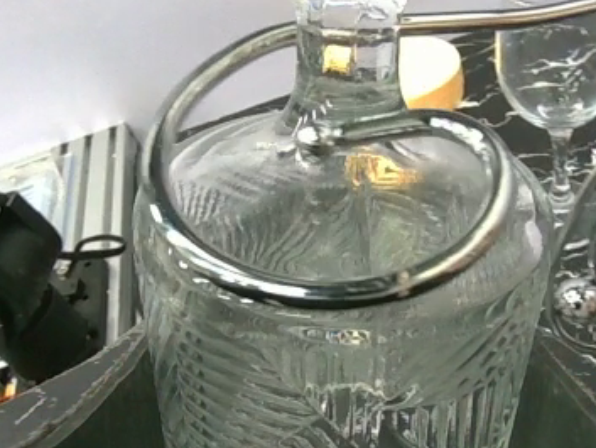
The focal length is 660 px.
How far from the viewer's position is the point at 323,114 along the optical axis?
0.10 meters

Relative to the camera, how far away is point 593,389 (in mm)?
93

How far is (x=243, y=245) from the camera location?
0.10m

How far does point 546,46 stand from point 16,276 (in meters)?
0.36

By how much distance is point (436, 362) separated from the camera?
0.309 ft

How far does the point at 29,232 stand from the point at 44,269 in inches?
1.09

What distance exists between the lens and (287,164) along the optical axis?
10.2 cm

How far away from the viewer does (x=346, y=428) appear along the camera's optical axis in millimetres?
97

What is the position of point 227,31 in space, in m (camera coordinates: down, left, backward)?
(-0.203, 0.074, -0.713)

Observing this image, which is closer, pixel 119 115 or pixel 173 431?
pixel 173 431

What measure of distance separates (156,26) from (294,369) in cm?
66.2

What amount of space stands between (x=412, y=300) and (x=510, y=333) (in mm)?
20

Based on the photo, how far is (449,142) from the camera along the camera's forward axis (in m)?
0.10

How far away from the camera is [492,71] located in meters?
0.64

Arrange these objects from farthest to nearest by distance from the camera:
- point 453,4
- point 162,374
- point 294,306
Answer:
point 453,4
point 162,374
point 294,306

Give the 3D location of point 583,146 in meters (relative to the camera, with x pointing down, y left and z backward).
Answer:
(-0.065, -0.239, -0.537)

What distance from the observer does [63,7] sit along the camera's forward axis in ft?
2.21

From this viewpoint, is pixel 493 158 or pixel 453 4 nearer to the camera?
pixel 493 158

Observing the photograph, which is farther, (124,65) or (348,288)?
(124,65)

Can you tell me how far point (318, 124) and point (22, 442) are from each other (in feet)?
0.19

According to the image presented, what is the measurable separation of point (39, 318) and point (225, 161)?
1.373 ft

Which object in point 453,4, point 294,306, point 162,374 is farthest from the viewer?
point 453,4

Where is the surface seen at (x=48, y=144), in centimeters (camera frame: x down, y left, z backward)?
(-8.9, 28.2, -77.6)
